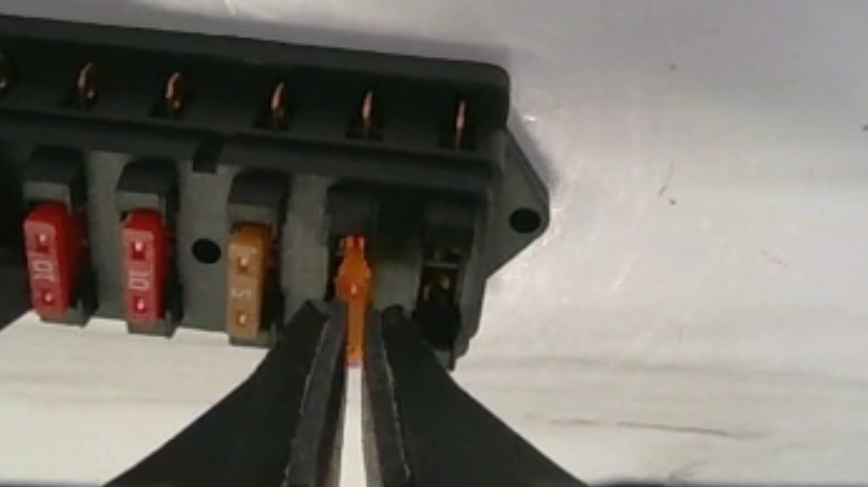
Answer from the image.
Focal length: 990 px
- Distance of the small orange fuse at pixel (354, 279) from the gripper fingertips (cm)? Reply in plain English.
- The distance separating the small orange fuse at pixel (354, 279) from the fingertips is 0.8 cm.
